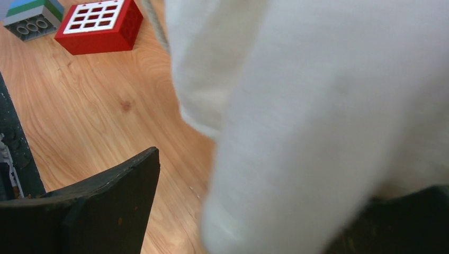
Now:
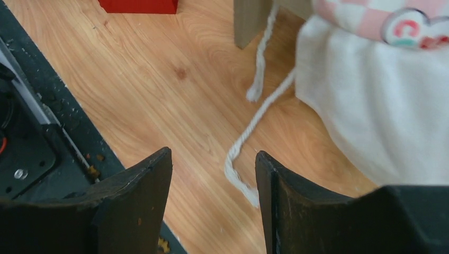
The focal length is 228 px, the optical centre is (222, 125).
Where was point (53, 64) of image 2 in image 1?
[15, 104]
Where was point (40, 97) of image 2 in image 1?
[3, 136]
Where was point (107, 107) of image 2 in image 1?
[51, 144]
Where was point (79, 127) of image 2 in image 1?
[28, 166]
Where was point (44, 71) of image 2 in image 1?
[13, 112]
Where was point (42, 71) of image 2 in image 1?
[11, 112]
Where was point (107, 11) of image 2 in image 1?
[72, 53]
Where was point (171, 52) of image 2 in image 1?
[121, 86]
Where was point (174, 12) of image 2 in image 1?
[131, 48]
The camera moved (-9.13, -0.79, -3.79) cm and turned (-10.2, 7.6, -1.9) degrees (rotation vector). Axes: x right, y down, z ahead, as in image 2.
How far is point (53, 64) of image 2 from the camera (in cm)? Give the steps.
Same point in image 1: (15, 104)
Lens distortion: small
With the camera's turn undone = (15, 104) rotated by (10.2, -7.6, 1.9) degrees = (-57, 46)
Shift in x = -57 - 53 = -110 px
Pixels from centre = -57 - 222 = -279 px
Depth = (focal length * move right - pixels from centre * move ahead) / shift = (228 * (-9.13) - (-279) * (-3.79)) / (-110) = (-2081.64 - 1057.41) / (-110) = -3139.05 / (-110) = 28.5 cm
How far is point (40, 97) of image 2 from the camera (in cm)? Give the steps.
Same point in image 1: (3, 136)
Lens distortion: small
With the camera's turn undone = (3, 136) rotated by (10.2, -7.6, 1.9) degrees = (-67, 85)
Shift in x = -67 - 40 = -107 px
Pixels from centre = -67 - 222 = -289 px
Depth = (focal length * move right - pixels from centre * move ahead) / shift = (228 * (-9.13) - (-289) * (-3.79)) / (-107) = (-2081.64 - 1095.31) / (-107) = -3176.95 / (-107) = 29.7 cm
